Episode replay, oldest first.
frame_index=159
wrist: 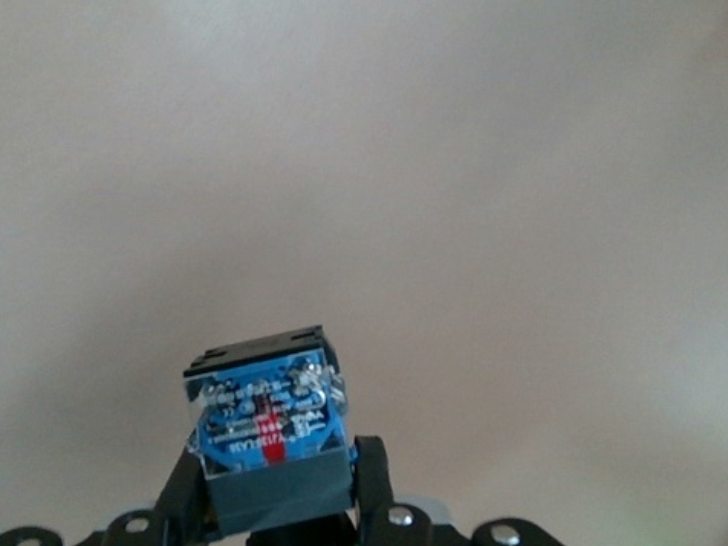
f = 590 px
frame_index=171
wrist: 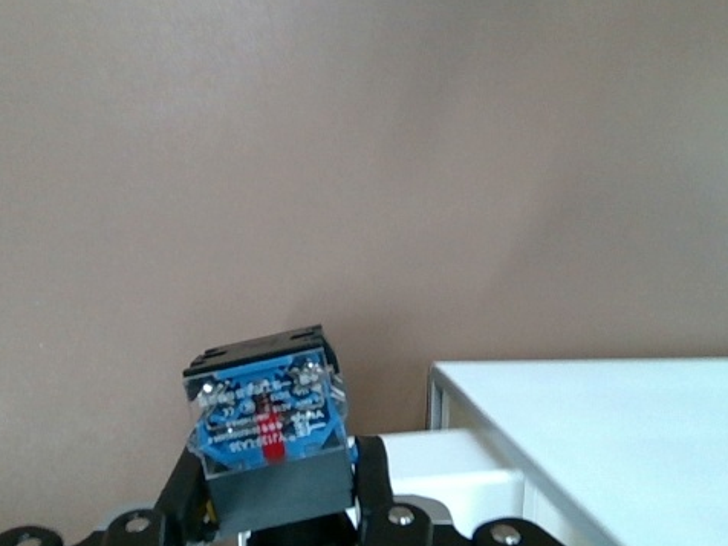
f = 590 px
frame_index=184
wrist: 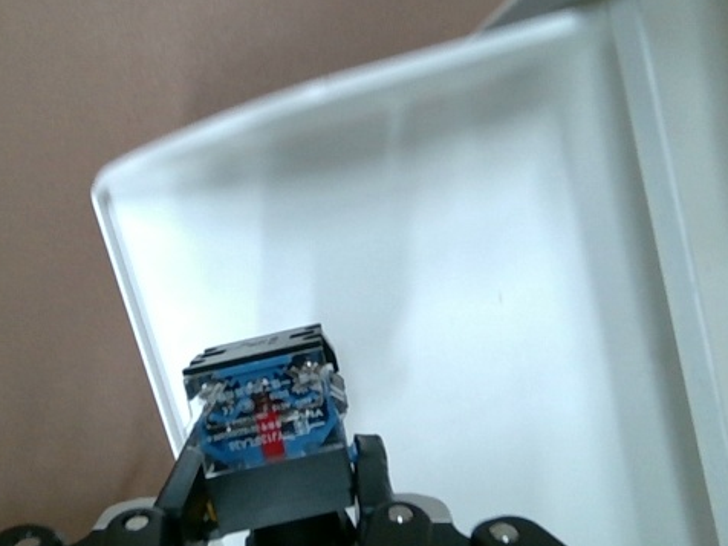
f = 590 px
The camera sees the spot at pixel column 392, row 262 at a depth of 22.5 cm.
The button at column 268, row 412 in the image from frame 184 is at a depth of 12.9 cm.
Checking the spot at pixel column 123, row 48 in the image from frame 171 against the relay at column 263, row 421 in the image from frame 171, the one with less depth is the relay at column 263, row 421 in the image from frame 171.
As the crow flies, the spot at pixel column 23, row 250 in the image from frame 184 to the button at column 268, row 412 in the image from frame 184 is 21.5 cm.
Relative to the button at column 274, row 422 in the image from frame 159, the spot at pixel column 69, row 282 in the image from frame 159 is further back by 20.2 cm.
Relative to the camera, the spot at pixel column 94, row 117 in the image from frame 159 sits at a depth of 31.0 cm.
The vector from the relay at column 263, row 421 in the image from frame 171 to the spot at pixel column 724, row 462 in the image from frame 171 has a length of 26.0 cm.
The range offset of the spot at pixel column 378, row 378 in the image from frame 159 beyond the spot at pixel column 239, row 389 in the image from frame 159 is 26.7 cm.
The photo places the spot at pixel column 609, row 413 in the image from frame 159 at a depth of 45.6 cm.
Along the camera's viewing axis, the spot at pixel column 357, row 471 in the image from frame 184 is 14.1 cm out.
